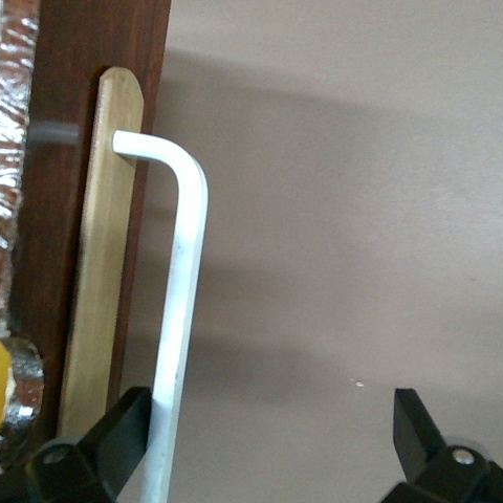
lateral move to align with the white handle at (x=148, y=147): 4 cm left
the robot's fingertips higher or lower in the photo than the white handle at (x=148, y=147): lower
